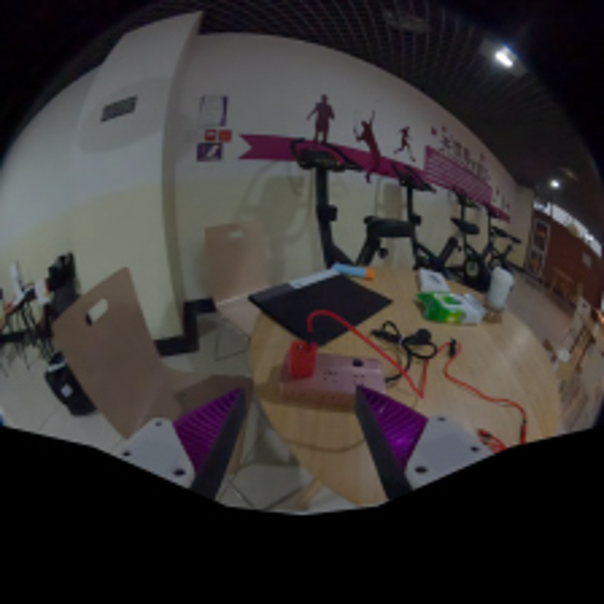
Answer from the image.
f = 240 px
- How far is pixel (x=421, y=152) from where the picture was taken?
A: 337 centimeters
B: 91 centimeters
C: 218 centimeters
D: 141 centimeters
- C: 218 centimeters
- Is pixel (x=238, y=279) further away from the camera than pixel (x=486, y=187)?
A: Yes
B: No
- B: No
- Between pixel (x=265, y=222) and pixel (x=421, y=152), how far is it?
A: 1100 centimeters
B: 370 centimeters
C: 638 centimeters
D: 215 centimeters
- D: 215 centimeters
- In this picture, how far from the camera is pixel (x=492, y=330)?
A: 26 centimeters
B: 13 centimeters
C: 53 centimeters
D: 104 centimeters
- C: 53 centimeters
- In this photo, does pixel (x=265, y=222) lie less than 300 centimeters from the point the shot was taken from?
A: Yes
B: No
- A: Yes
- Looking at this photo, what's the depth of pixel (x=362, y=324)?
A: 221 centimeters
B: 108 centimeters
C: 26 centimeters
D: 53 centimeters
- D: 53 centimeters
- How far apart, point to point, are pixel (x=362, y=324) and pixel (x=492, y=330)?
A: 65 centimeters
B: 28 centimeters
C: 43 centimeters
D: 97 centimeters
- C: 43 centimeters
